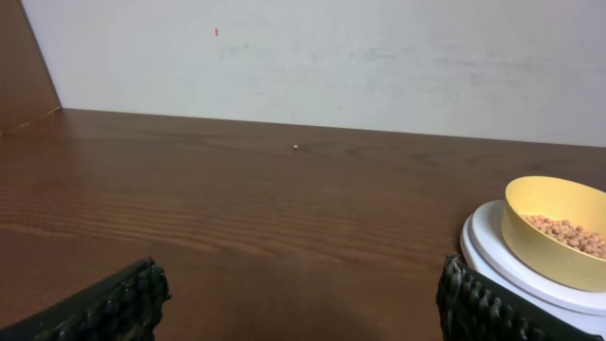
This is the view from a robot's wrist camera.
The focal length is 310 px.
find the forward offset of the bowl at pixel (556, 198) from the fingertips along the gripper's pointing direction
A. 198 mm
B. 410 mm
A
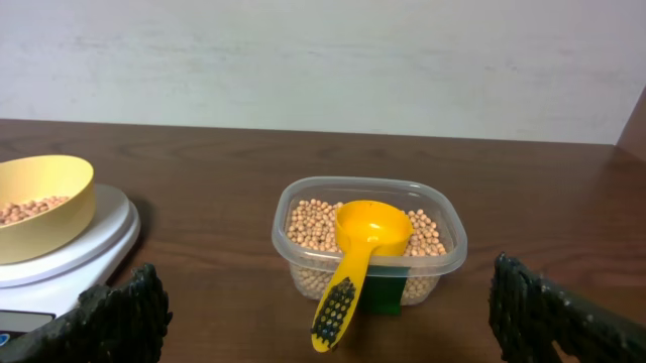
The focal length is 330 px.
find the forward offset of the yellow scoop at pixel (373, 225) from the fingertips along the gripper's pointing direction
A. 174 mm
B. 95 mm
A
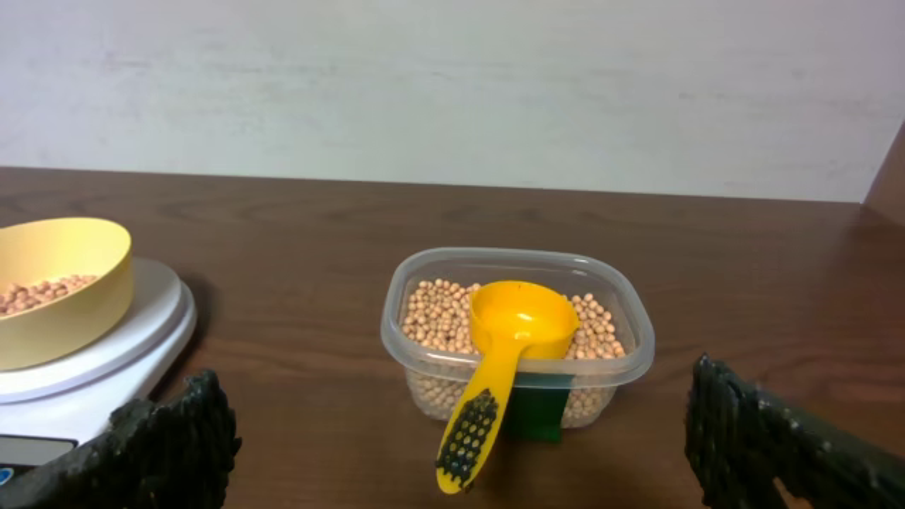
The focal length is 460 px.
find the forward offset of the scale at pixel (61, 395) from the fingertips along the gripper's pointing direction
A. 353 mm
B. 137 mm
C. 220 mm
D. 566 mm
B
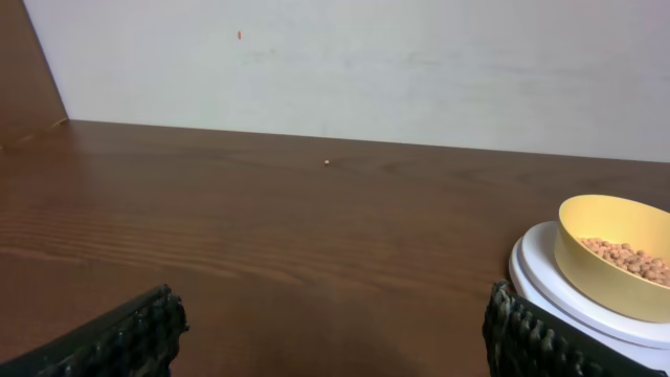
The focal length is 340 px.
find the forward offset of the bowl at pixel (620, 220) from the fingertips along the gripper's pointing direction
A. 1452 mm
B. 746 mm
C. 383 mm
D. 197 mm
D
